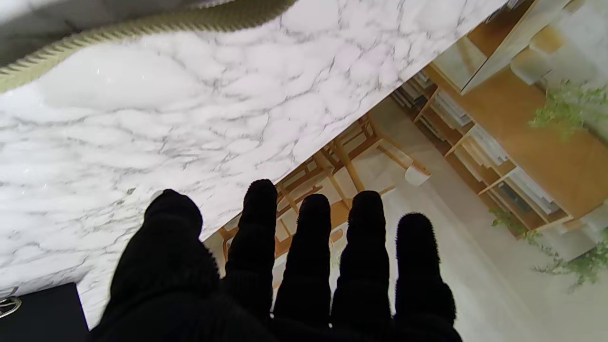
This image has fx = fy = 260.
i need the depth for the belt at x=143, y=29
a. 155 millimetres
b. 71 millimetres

a. 155 millimetres

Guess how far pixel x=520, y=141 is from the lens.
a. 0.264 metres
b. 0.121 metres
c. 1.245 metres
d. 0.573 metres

d. 0.573 metres

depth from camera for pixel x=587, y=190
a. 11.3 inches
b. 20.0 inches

b. 20.0 inches

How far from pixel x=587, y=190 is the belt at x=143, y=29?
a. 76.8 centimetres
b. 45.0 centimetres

a. 76.8 centimetres

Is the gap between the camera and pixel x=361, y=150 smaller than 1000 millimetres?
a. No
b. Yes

b. Yes

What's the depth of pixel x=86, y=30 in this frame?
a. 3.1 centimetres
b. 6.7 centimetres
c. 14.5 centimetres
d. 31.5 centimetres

c. 14.5 centimetres

